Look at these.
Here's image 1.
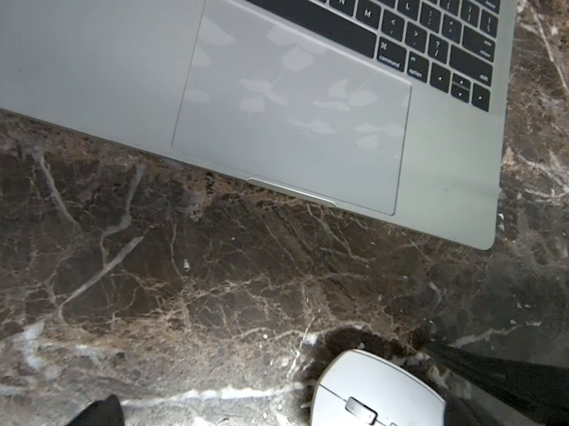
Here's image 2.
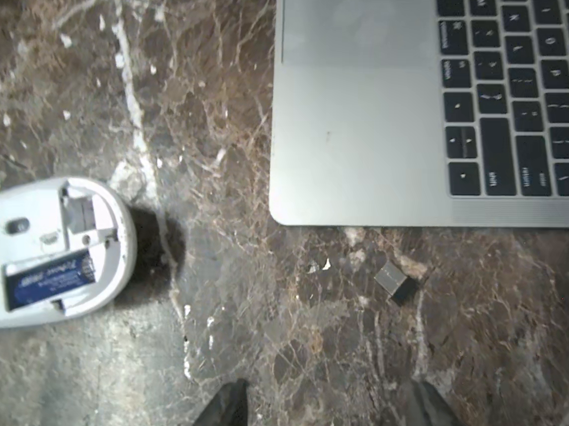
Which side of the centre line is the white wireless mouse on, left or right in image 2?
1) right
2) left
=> 2
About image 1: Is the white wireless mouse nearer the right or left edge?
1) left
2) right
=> 2
